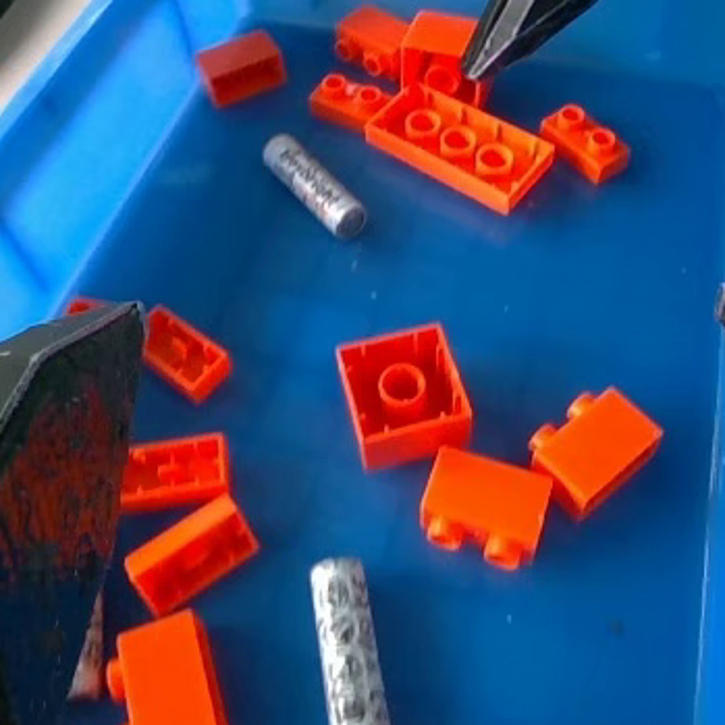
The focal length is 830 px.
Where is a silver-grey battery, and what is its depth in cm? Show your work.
Position in the image: (345, 630)
Edge pixels: (322, 670), (378, 662)
Size in the image = sqrt((378 - 322)^2 + (670 - 662)^2) = 57 px
True size: about 1.3 cm
Depth = focal length * true size / size in the image = 830 * 1.3 / 57 = 18.9 cm
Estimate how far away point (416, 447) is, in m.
0.22
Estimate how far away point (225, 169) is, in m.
0.30
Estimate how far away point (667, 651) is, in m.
0.19
